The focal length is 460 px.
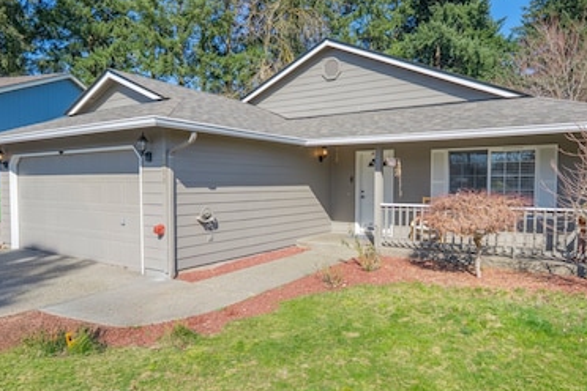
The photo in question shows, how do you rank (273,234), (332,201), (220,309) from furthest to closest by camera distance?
(332,201), (273,234), (220,309)

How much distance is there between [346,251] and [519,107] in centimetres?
474

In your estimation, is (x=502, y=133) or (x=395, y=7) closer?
(x=502, y=133)

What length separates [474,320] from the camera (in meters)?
5.24

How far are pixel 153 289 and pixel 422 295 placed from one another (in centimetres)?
409

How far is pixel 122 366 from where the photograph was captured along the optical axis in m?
4.29

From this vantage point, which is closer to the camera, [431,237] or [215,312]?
[215,312]

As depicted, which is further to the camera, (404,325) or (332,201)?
(332,201)

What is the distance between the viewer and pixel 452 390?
3.64 meters

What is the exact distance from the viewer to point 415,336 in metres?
4.80

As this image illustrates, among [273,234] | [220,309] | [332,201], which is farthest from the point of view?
[332,201]

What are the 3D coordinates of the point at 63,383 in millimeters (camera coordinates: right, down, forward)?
(-1920, 1596, 3946)

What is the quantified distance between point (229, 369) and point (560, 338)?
3464mm

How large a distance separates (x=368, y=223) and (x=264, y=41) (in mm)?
13757

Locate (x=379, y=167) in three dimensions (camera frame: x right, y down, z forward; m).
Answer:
(1.79, -0.55, 9.38)

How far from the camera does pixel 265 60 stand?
2194cm

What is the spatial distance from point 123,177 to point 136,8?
18.5 meters

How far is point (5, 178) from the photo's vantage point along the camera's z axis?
11642 millimetres

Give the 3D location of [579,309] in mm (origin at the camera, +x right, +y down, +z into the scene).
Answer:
(3646, 1458, 5566)

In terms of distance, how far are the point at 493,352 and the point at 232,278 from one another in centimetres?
465

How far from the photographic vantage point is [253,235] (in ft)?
31.9

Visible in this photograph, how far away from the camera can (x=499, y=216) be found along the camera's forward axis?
22.9 feet

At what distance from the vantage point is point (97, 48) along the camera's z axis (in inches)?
1053
